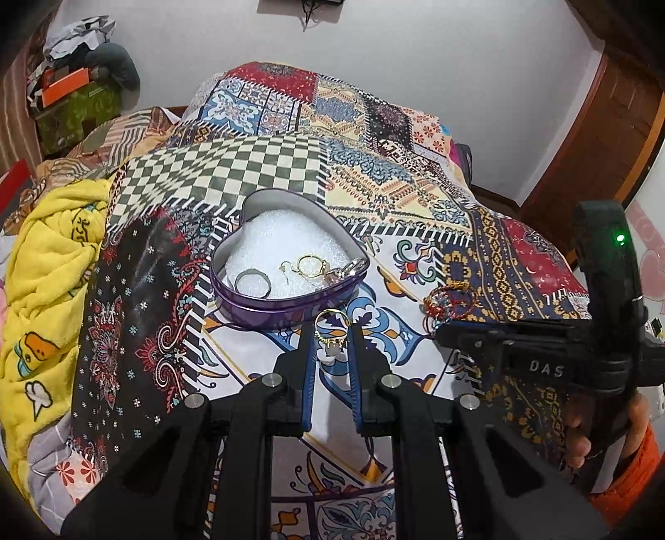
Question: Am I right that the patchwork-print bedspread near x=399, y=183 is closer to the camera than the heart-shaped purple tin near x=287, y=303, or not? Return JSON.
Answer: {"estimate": false}

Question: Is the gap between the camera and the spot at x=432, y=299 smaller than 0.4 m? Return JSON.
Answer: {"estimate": true}

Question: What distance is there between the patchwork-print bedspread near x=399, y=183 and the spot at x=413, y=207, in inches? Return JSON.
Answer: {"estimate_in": 1.5}

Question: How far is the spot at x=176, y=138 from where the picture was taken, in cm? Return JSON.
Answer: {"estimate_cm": 34.1}

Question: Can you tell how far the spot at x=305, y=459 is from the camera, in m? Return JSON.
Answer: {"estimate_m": 0.102}

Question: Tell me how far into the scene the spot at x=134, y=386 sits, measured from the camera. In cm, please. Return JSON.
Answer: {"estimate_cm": 11.9}

